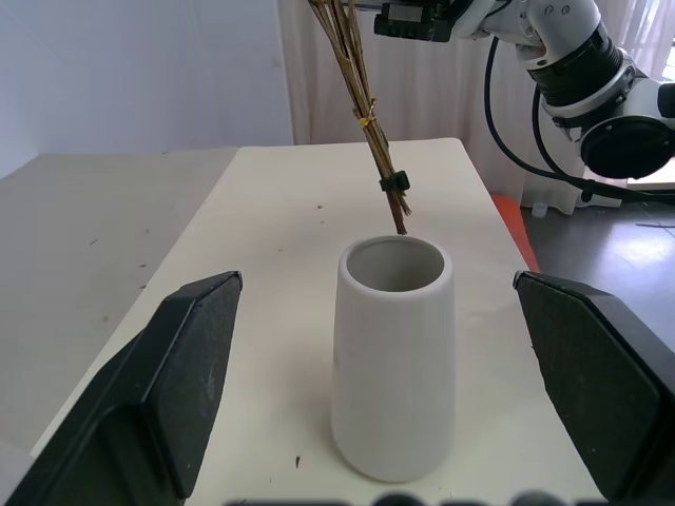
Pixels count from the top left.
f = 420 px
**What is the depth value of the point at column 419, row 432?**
roughly 23.0 centimetres

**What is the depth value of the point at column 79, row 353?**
roughly 35.0 centimetres

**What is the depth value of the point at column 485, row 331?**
roughly 34.2 centimetres

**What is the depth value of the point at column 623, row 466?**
roughly 6.6 centimetres

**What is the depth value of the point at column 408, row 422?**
roughly 22.3 centimetres

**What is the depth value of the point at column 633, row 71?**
roughly 31.9 centimetres

